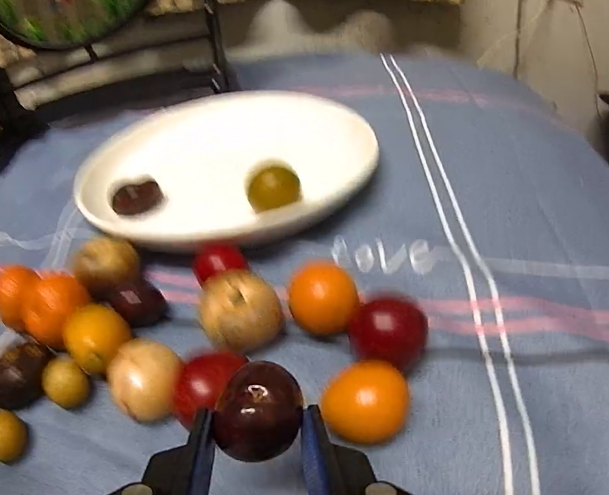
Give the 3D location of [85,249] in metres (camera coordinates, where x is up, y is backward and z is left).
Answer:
(0.003, -0.232, 0.141)

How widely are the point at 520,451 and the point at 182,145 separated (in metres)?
0.385

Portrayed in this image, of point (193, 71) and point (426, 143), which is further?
point (193, 71)

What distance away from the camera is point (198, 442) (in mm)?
90

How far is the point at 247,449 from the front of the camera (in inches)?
3.99

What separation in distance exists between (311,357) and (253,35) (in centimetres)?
106.7

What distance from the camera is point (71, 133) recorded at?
48.6 cm

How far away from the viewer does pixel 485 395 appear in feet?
0.561

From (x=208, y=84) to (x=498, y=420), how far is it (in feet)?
1.582

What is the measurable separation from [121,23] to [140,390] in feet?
1.531

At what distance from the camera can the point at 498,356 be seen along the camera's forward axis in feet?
0.618

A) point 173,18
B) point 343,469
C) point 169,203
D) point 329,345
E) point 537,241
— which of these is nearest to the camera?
point 343,469

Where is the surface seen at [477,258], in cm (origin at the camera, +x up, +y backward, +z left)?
(-0.3, -24.2, -11.2)

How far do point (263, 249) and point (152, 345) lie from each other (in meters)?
0.106

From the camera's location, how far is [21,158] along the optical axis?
46.2cm

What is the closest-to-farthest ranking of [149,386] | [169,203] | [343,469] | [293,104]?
[343,469], [149,386], [169,203], [293,104]

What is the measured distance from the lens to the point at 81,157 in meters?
0.400

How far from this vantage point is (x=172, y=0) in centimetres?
81.8

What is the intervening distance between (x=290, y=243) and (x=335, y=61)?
1.361ft

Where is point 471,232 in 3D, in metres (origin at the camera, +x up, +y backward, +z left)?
(0.014, -0.263, -0.116)

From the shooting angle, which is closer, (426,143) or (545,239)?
(545,239)

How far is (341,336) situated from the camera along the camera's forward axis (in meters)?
0.210

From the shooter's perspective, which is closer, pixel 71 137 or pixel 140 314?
pixel 140 314
